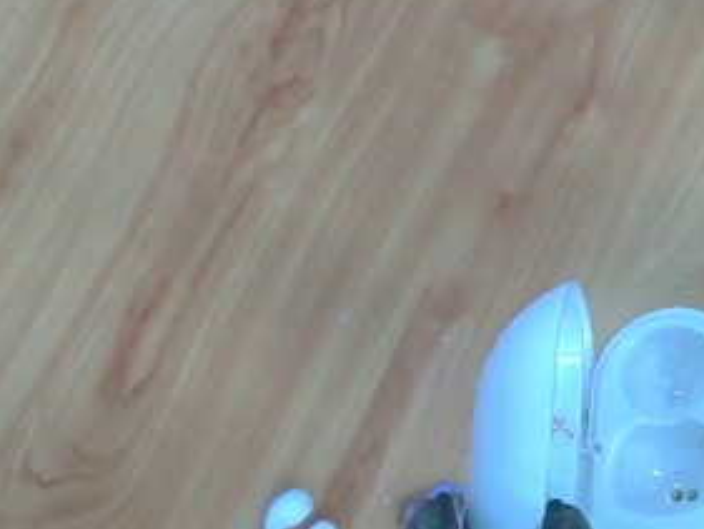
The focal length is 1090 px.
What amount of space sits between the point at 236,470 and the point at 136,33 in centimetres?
18.6

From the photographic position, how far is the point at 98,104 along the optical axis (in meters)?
0.46

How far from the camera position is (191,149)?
45.8cm

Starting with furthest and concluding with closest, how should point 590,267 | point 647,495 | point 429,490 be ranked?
point 590,267 → point 429,490 → point 647,495

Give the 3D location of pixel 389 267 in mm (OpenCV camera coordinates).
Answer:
(16, 2, 441)

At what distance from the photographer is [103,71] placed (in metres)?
0.47

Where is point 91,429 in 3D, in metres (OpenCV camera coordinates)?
(-0.096, 0.063, 0.419)

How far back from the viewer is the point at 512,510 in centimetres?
13.2

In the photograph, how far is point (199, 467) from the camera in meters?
0.41

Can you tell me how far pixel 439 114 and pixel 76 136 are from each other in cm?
14.6

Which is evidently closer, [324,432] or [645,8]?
[324,432]

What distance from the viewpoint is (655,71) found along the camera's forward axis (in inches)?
18.60

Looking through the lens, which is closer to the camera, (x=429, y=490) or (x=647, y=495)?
(x=647, y=495)

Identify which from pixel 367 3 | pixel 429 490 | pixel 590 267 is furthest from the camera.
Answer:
pixel 367 3

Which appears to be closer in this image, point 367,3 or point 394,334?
point 394,334

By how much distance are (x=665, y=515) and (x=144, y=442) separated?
30.3 cm

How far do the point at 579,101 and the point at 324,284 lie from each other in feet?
0.45

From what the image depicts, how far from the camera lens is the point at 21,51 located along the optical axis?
0.47 meters

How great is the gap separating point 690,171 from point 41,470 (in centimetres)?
28.7

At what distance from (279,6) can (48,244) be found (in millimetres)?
138

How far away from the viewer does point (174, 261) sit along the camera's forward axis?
0.44m

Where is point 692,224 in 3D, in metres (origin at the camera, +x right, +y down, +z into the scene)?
(0.144, -0.017, 0.448)

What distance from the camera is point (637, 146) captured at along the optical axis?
0.46 meters
